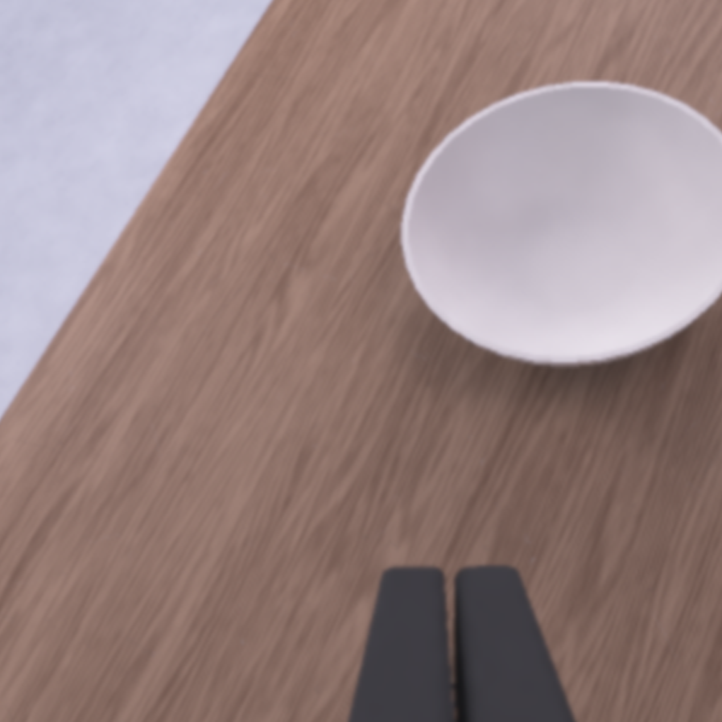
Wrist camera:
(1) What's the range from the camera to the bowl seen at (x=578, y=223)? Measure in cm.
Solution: ~50.6 centimetres
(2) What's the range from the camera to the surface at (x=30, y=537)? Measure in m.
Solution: ~0.496 metres
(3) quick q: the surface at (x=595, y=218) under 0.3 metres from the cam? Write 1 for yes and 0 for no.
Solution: 0
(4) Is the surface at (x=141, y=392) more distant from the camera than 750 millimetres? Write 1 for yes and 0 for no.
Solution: 0
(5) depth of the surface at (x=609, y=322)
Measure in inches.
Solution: ~18.6 inches
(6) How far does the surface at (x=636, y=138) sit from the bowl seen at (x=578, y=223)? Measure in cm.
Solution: ~5.1 centimetres
